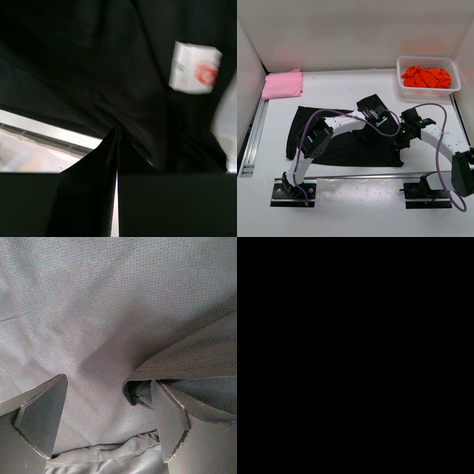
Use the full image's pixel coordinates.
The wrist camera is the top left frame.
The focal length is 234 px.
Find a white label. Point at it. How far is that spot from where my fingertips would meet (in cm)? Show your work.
Where the fingertips would meet: pixel (118, 131), depth ≈ 14.9 cm
White label: pixel (195, 67), depth ≈ 14.1 cm
Forward = object depth − fingertip depth = 14.1 − 14.9 = -0.8 cm
Right of the fingertips ≈ 4.7 cm
Down from the fingertips ≈ -4.0 cm
Straight-line distance = √(forward² + right² + down²) = √((-0.8)² + 4.7² + (-4.0)²) = 6.2 cm
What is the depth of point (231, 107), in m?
0.155
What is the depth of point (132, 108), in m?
0.192
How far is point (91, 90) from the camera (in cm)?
20.6
